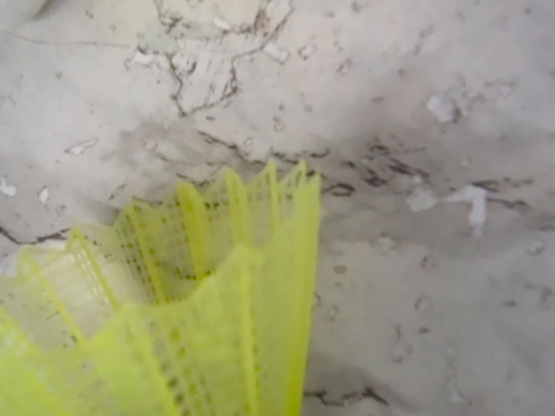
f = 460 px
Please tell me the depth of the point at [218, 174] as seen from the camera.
The camera is 10.4 centimetres from the point at [218, 174].
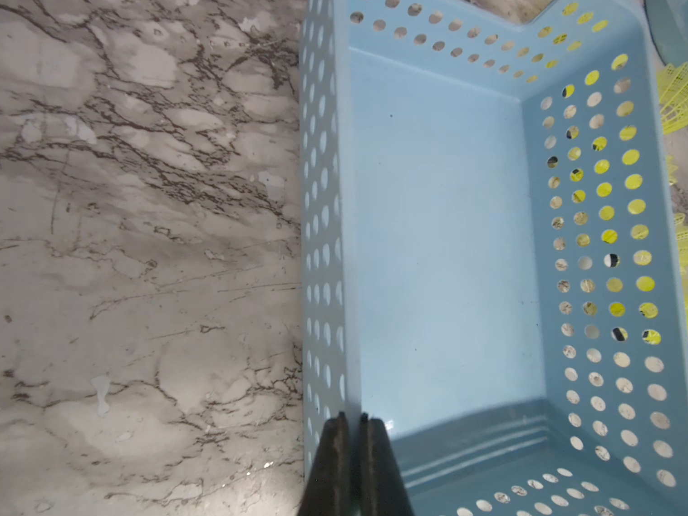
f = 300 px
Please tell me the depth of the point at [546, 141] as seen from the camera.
The camera is 22.7 centimetres from the point at [546, 141].
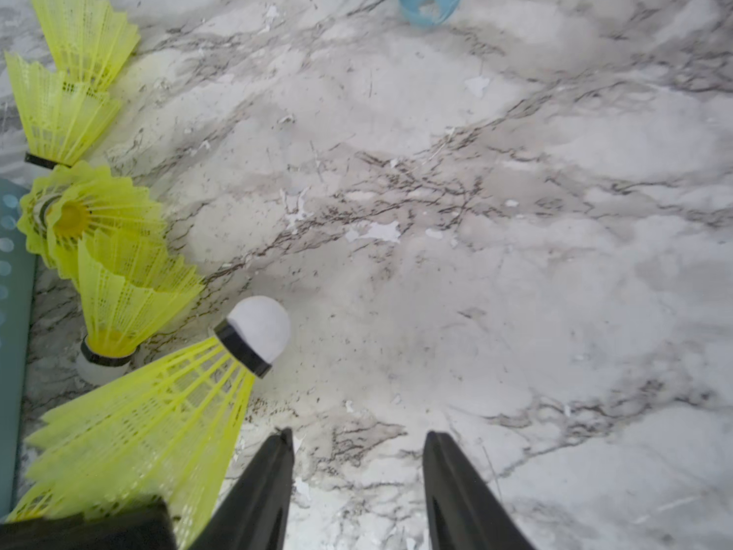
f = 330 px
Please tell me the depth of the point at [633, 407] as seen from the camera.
The camera is 16.4 centimetres from the point at [633, 407].
